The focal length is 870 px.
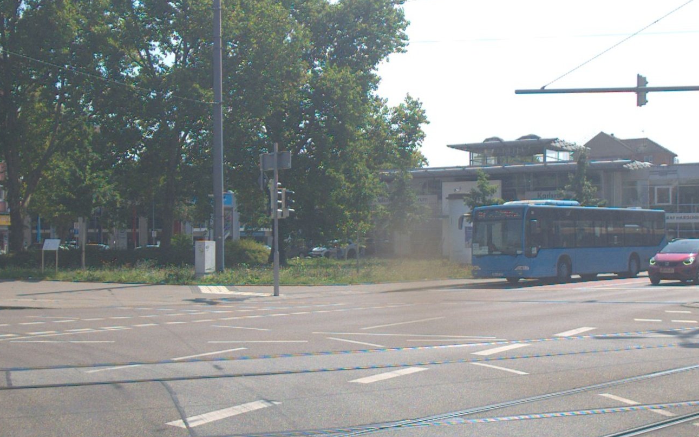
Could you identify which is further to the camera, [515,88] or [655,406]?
[515,88]

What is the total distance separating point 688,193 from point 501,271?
178 feet

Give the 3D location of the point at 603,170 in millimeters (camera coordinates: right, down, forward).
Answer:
(20527, -3708, 71293)

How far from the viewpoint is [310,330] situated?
14599mm

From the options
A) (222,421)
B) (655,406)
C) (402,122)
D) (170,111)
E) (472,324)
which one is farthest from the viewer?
(402,122)

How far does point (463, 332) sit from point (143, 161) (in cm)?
3977

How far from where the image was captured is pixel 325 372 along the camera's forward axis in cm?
1029

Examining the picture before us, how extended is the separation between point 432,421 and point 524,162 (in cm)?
6724

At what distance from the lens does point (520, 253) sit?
32006mm

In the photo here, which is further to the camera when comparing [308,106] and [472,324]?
[308,106]

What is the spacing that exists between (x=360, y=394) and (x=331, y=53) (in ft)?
150

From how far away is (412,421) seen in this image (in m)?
7.63

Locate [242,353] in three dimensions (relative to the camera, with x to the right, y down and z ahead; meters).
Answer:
(-1.47, 1.76, 11.88)

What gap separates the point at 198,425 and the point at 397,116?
47.4 metres

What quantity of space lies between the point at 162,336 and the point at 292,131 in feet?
151

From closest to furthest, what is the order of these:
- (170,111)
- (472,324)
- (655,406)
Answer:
(655,406) → (472,324) → (170,111)

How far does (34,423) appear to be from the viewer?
7378mm

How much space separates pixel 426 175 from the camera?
78476 mm

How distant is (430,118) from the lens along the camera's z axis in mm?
54700

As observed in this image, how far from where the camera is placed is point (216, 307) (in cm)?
2097

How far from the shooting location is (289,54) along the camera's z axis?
45133mm

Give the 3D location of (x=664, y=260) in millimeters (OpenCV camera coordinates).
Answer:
(11002, 1401, 30950)

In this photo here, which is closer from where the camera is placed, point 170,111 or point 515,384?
point 515,384
